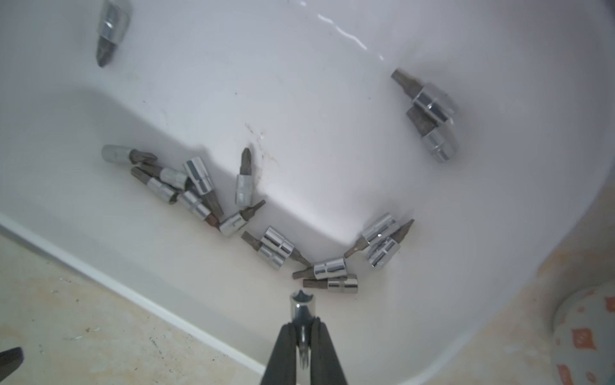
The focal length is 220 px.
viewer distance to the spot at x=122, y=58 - 5.4 inches
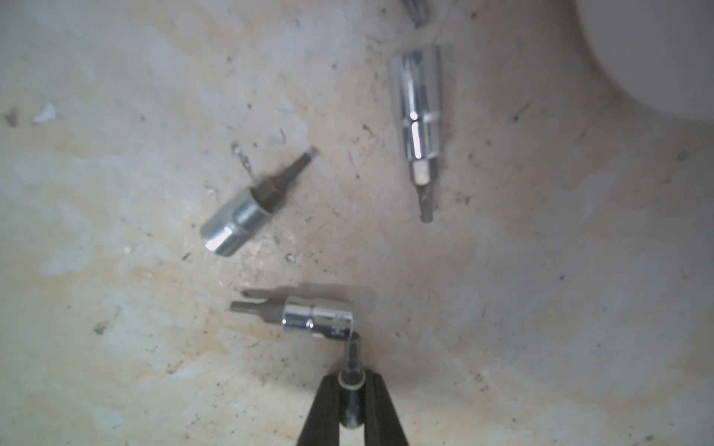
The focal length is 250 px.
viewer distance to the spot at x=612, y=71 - 2.4 inches
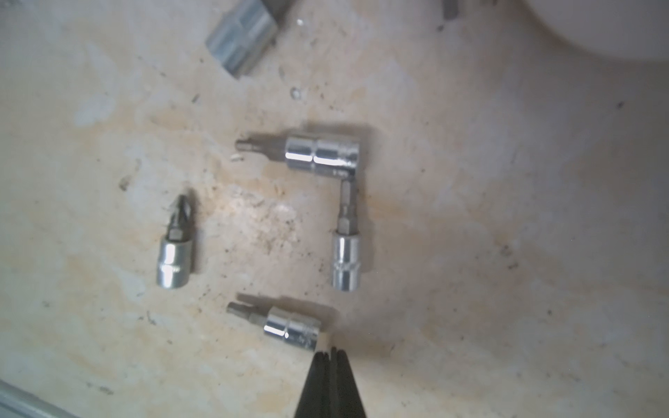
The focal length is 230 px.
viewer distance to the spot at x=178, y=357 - 4.5 inches
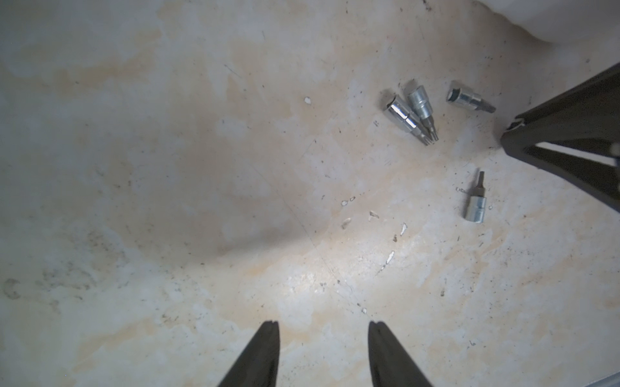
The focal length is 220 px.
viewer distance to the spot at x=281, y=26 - 4.8 inches
